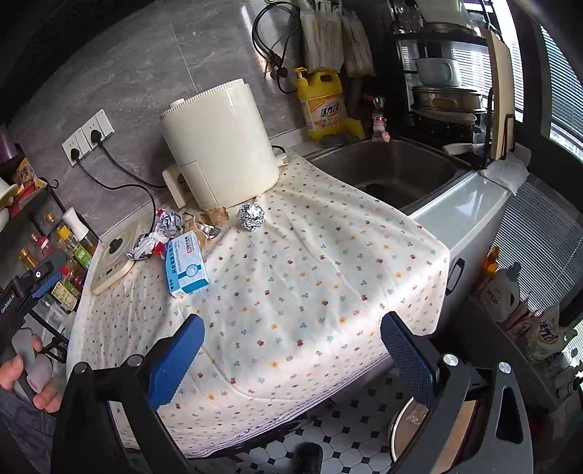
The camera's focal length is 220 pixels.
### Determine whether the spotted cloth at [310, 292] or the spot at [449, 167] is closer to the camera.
I'd say the spotted cloth at [310, 292].

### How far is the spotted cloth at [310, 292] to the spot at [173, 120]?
Estimated: 38.2 cm.

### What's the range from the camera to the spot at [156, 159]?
Estimated at 52.7 cm.

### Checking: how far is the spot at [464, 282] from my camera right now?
It's roughly 50.7 cm from the lens.

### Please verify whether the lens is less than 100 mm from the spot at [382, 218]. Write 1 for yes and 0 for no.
0

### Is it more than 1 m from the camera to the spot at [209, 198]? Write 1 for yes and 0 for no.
0

